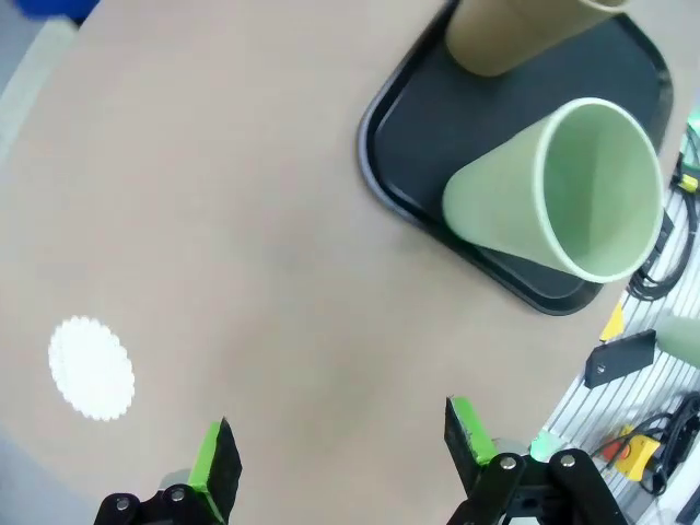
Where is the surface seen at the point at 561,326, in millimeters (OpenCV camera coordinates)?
(205, 52, 331)

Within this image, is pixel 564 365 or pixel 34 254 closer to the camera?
pixel 34 254

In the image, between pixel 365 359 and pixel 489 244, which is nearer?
pixel 489 244

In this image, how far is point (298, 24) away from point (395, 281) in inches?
8.83

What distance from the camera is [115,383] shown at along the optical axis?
0.984ft

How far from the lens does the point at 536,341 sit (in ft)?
1.085

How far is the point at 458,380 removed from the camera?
0.328 metres

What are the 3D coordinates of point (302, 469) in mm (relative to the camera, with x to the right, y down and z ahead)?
(-37, 179, 325)

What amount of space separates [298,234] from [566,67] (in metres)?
0.292

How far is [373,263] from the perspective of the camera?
308 millimetres

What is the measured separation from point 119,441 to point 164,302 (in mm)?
150

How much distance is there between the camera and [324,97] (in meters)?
0.288

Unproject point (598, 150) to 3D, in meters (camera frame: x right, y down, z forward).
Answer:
(0.141, -0.066, 0.180)

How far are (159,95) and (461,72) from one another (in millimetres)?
247

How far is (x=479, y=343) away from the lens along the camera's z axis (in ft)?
1.066

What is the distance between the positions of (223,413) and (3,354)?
0.795ft

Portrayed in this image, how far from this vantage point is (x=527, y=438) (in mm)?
345

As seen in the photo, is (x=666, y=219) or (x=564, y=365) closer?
(x=564, y=365)

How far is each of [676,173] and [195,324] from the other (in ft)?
2.197

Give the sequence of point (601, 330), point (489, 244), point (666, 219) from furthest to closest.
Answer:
point (666, 219) → point (601, 330) → point (489, 244)

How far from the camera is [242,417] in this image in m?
0.314

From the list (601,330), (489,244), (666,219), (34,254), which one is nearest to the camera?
(489,244)

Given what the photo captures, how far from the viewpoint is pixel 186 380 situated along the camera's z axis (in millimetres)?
306
